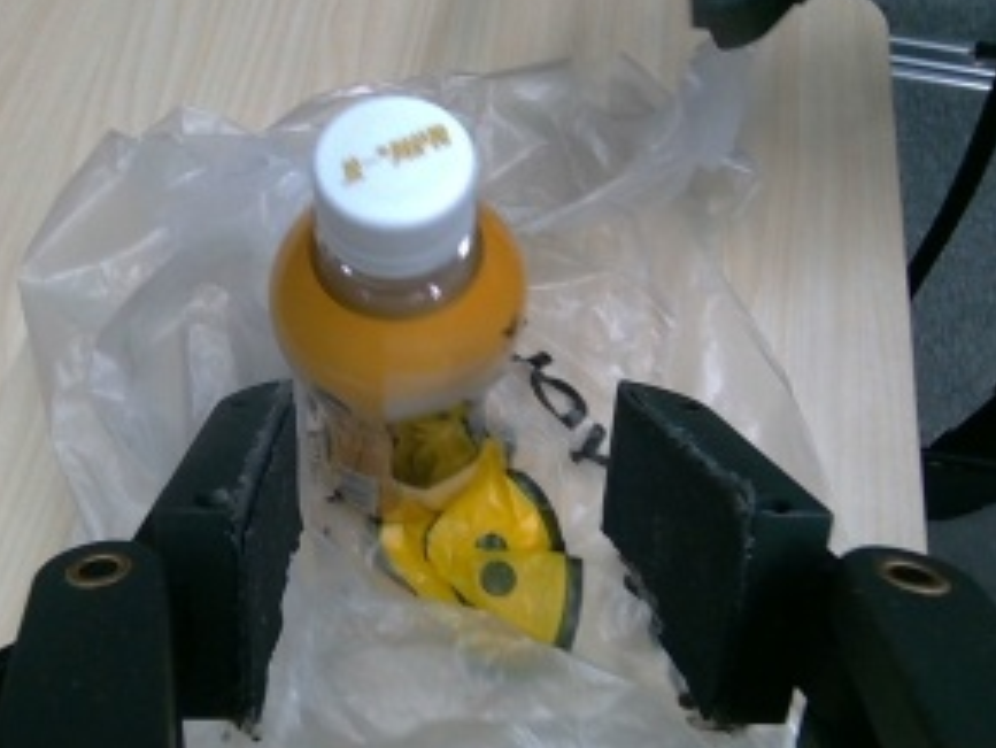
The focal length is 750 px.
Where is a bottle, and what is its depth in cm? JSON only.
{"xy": [398, 298], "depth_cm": 14.7}
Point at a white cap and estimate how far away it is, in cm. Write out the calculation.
Location: (398, 153)
Endpoints: (394, 98), (394, 277)
Apparent span = 277 - 98 = 179 px
Physical span ≈ 3.3 cm
Depth = focal length · physical span / apparent span = 750 · 3.3 / 179 = 13.8 cm
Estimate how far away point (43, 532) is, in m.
0.276
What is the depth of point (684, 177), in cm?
28.3
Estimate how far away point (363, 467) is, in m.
0.219
